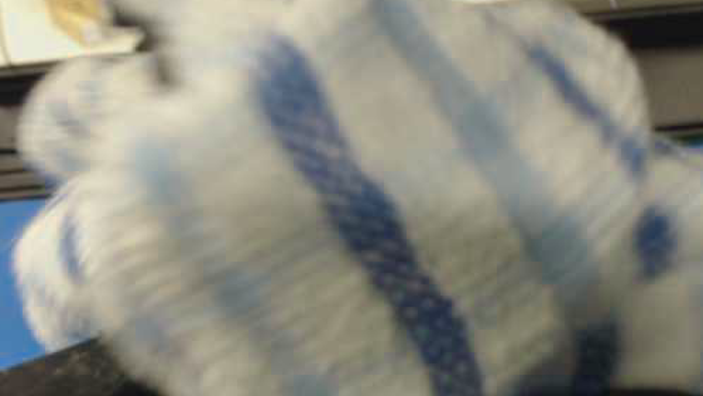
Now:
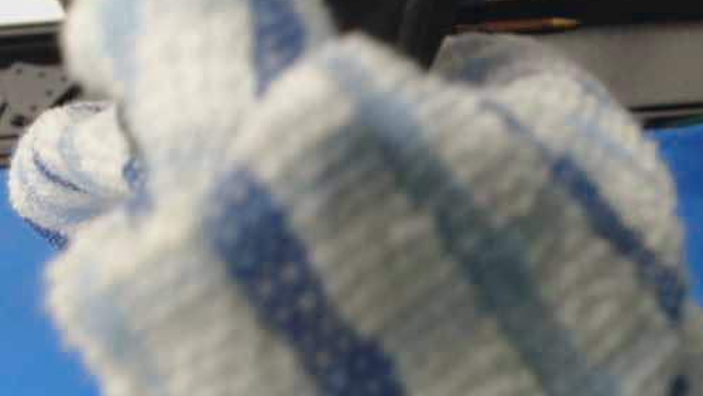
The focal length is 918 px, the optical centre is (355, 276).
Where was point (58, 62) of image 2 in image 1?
hidden
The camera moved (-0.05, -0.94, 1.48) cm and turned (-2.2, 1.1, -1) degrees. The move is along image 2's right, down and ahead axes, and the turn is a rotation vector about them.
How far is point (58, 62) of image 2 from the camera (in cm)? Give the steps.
Same point in image 1: hidden, so can't triangulate
Depth ≈ 66.3 cm
